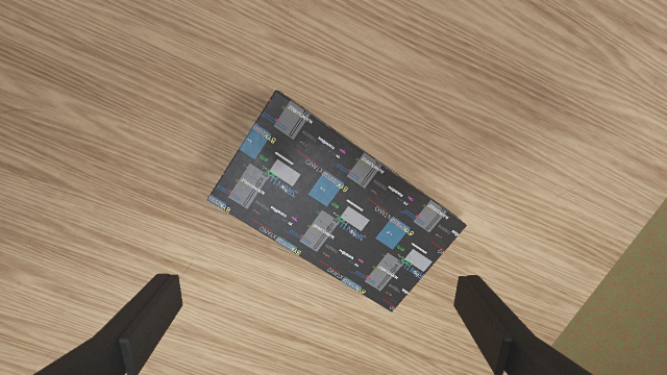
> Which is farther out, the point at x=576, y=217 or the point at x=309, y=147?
point at x=576, y=217
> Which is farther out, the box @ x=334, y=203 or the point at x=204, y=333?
point at x=204, y=333
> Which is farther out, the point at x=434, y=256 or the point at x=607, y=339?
point at x=607, y=339
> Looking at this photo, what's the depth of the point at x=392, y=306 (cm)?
22.7
